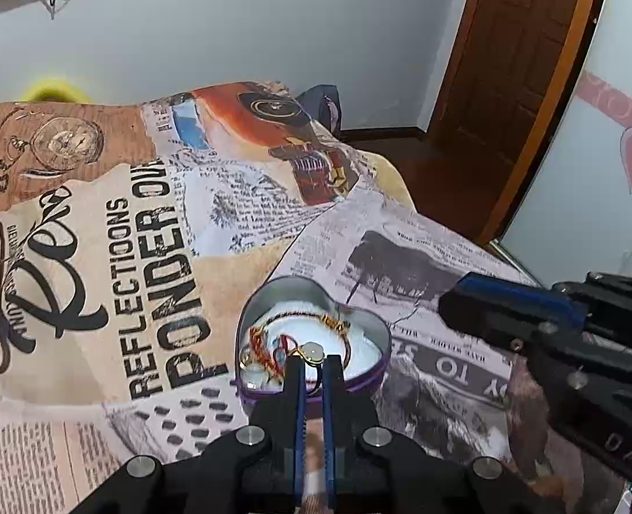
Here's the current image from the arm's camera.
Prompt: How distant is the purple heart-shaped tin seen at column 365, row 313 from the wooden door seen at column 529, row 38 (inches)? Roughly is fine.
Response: The real-world distance between the wooden door seen at column 529, row 38 and the purple heart-shaped tin seen at column 365, row 313 is approximately 75 in.

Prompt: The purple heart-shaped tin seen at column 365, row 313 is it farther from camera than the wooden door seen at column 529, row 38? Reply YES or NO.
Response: NO

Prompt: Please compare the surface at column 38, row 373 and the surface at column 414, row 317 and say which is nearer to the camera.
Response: Of the surface at column 38, row 373 and the surface at column 414, row 317, the one in front from the camera's view is the surface at column 38, row 373.

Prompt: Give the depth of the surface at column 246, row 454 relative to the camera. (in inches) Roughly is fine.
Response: The distance between the lens and the surface at column 246, row 454 is 3 in.

